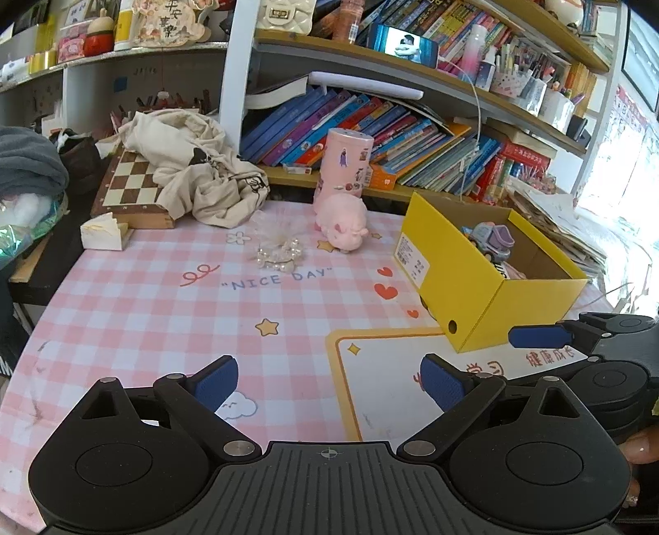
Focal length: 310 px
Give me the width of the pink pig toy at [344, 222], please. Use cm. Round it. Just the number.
8

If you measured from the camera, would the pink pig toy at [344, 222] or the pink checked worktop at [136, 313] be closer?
pink checked worktop

